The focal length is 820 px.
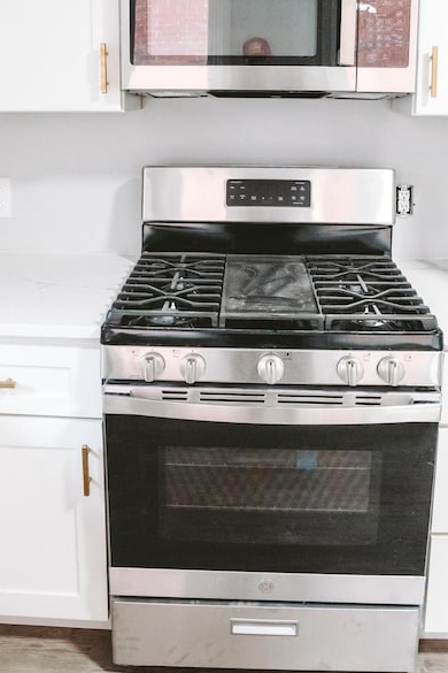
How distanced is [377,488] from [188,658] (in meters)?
0.61

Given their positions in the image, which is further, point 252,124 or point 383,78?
point 252,124

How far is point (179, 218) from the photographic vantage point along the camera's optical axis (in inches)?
90.8

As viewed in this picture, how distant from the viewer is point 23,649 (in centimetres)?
211

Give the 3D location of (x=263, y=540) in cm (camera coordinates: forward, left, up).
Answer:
(191, -9, -46)

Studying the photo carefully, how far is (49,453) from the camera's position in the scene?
1.94 meters

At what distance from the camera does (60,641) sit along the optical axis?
2.14m

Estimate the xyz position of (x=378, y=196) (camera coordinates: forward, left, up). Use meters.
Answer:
(2.28, -0.43, 0.39)

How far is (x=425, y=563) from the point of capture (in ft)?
6.36

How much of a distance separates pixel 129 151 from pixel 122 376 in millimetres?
867

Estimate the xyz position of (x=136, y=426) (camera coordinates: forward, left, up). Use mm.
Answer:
(1834, 194, -196)

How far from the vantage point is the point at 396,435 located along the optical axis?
1.83 m

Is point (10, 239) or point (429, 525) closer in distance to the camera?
point (429, 525)

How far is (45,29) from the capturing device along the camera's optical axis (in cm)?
202

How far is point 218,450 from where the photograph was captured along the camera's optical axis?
6.05 feet

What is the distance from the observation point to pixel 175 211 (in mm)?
2305

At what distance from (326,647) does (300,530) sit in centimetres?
30

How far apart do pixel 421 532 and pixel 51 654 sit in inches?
37.8

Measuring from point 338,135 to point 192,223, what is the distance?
1.65 feet

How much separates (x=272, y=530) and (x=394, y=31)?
1.21 metres

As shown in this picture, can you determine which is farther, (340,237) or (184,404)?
(340,237)
